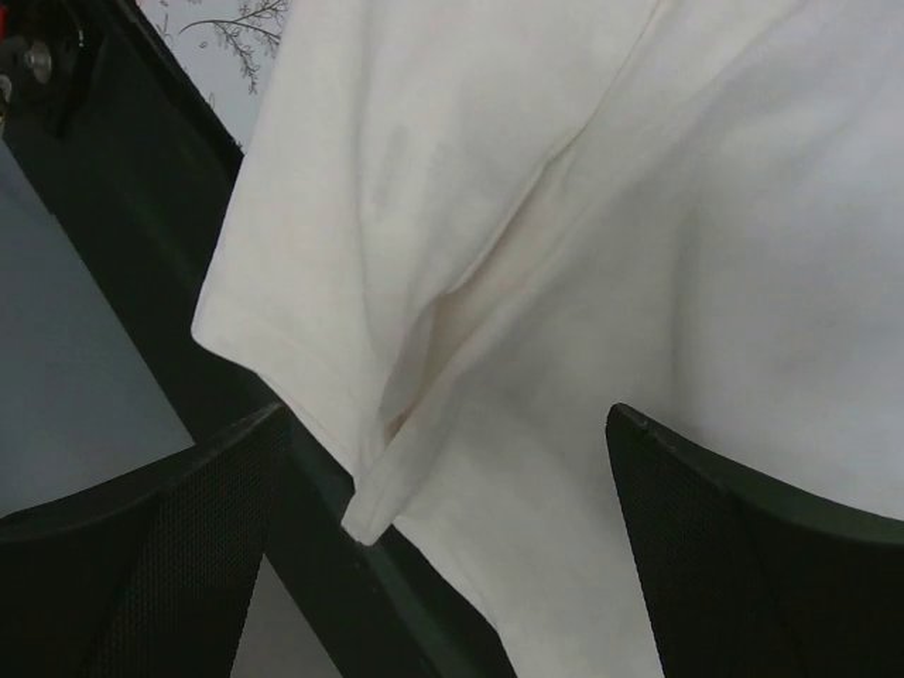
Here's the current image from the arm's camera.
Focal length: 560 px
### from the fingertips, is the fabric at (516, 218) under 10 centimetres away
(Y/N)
Y

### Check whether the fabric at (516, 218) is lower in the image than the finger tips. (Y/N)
N

